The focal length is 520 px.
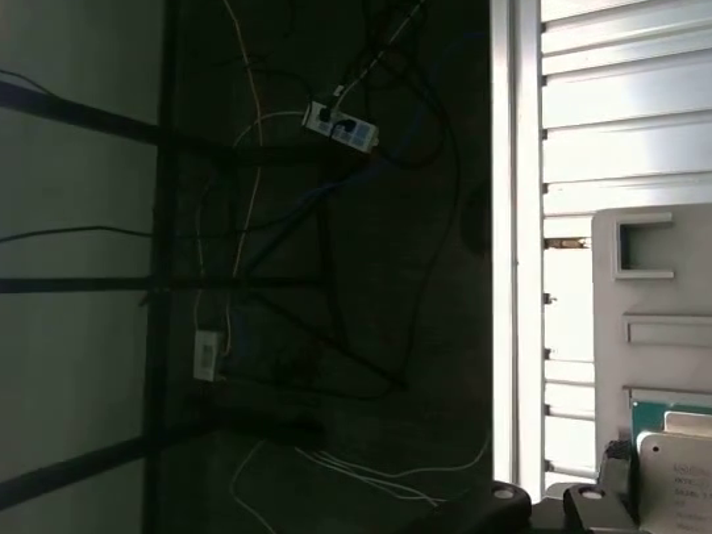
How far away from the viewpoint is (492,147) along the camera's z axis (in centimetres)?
35.9

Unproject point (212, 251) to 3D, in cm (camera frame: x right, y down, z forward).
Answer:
(-38.2, -4.1, 140.8)

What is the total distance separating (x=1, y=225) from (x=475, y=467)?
119.3 cm

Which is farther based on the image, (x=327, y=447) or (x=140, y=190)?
(x=140, y=190)

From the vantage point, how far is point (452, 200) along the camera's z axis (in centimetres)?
114.8

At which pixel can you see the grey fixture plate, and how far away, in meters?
[710,276], 0.303 meters

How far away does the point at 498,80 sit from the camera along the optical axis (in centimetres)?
35.9

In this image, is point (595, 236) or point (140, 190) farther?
point (140, 190)

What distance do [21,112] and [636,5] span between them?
4.433 ft

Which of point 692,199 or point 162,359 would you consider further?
point 162,359

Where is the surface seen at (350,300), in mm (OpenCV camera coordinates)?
(-11, 79, 1243)

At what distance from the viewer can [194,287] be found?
1426 millimetres

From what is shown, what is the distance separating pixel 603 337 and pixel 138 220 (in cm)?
148.1

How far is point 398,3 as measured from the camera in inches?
48.10

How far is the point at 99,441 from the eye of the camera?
4.821 feet

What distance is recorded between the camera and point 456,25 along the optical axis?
115.6 centimetres

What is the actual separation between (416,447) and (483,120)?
741 millimetres

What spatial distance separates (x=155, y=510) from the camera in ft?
4.883
